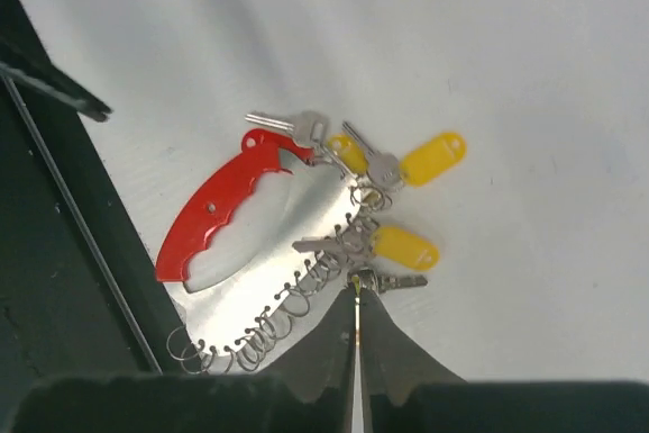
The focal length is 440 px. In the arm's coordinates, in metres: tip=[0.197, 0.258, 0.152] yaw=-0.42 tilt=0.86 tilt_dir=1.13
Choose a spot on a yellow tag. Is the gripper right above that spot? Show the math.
Yellow tag: at (442, 151)
Spot straight below the gripper: (355, 269)
Error right in the picture ≈ 0.057 m
Error up in the picture ≈ 0.076 m
Picture right, in the arm's axes = (cos(yaw), sin(yaw)) = (cos(-0.42), sin(-0.42)) = (0.913, -0.408)
Picture up, in the arm's axes = (-sin(yaw), cos(yaw)) = (0.408, 0.913)
Move = error right · picture right + error up · picture up = 0.057 · (0.913, -0.408) + 0.076 · (0.408, 0.913) = (0.083, 0.046) m
Target = tip + move = (0.197, 0.258) + (0.083, 0.046) = (0.280, 0.304) m
Length of the move = √(0.083² + 0.046²) = 0.095 m
Lined up (within 0.02 m)? 0.095 ≥ 0.02, so no
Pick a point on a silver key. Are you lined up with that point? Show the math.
Silver key: at (305, 127)
Spot straight below the gripper: (355, 269)
Error right in the picture ≈ -0.031 m
Error up in the picture ≈ 0.091 m
Picture right, in the arm's axes = (cos(yaw), sin(yaw)) = (cos(-0.42), sin(-0.42)) = (0.913, -0.408)
Picture up, in the arm's axes = (-sin(yaw), cos(yaw)) = (0.408, 0.913)
Move = error right · picture right + error up · picture up = -0.031 · (0.913, -0.408) + 0.091 · (0.408, 0.913) = (0.009, 0.096) m
Target = tip + move = (0.197, 0.258) + (0.009, 0.096) = (0.206, 0.354) m
Length of the move = √(0.009² + 0.096²) = 0.096 m
Lined up (within 0.02 m)? 0.096 ≥ 0.02, so no
